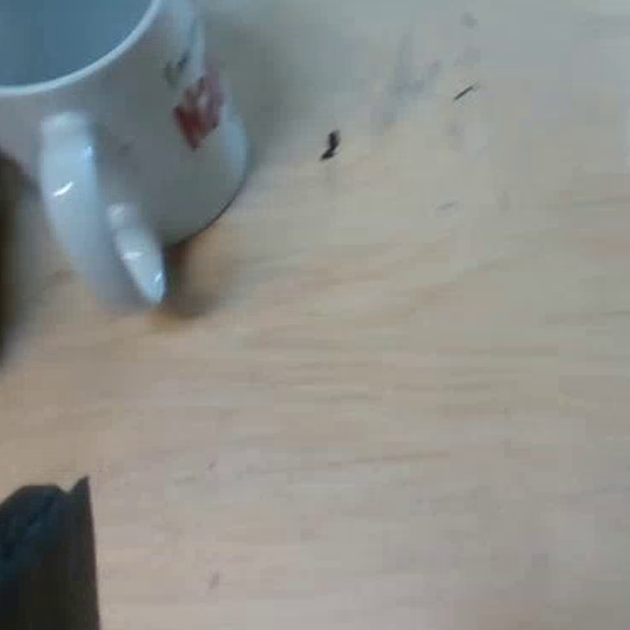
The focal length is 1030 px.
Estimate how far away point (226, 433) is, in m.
0.34
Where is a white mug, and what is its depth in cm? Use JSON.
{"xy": [78, 78], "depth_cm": 29.8}
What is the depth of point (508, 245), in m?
0.36
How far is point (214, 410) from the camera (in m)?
0.35
